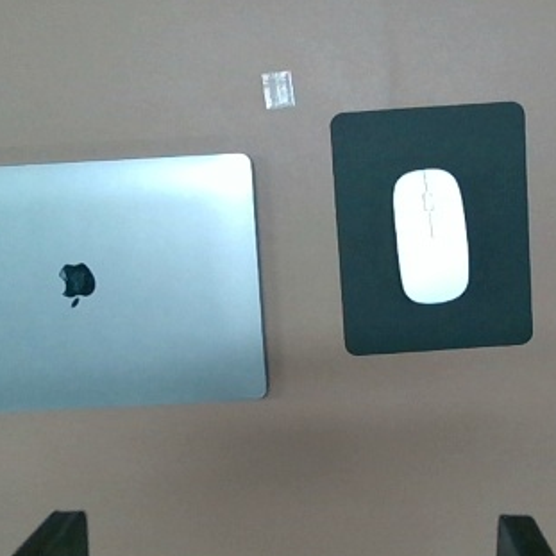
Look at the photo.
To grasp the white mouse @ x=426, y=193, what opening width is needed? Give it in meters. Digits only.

0.057

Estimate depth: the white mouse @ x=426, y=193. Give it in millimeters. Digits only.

578

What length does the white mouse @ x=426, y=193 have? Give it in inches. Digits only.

4.4

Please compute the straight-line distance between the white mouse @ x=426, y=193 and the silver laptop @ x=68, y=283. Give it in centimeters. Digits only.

31.3

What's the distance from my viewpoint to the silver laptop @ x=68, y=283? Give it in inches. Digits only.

23.3

